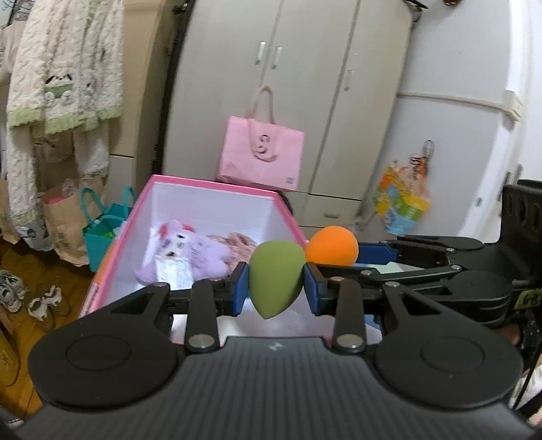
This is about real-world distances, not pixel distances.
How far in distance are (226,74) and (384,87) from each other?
76.7 cm

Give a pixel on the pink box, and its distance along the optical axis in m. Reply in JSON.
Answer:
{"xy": [210, 190], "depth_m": 0.386}

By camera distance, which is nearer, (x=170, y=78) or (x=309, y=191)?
(x=170, y=78)

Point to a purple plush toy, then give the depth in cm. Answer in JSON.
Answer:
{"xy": [193, 252], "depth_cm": 29.5}

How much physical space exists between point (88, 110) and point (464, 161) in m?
1.399

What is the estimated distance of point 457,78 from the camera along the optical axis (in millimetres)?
731

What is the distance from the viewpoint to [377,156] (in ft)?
4.087

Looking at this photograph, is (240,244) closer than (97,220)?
Yes

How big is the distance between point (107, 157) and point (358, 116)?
1213 millimetres

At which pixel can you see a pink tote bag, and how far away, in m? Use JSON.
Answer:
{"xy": [261, 159], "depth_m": 0.971}

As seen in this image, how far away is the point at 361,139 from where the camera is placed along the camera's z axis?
117.7 centimetres

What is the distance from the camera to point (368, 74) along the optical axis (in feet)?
3.363

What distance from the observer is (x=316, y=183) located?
48.40 inches

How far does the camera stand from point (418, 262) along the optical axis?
0.183 meters

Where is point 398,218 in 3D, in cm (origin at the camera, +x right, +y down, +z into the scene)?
(49.7, 3.3, 91.9)

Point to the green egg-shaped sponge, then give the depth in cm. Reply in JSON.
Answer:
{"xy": [276, 278], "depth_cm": 13.7}

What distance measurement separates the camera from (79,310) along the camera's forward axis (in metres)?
0.789

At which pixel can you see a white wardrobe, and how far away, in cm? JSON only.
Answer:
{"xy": [305, 68], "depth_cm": 95.6}

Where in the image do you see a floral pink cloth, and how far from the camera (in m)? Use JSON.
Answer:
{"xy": [237, 244], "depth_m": 0.344}

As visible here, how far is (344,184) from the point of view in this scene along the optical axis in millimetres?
1271

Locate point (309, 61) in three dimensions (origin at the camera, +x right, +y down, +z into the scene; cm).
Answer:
(15.1, -63.6, 94.3)

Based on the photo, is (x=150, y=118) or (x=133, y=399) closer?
(x=133, y=399)

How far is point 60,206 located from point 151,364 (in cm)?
102.5
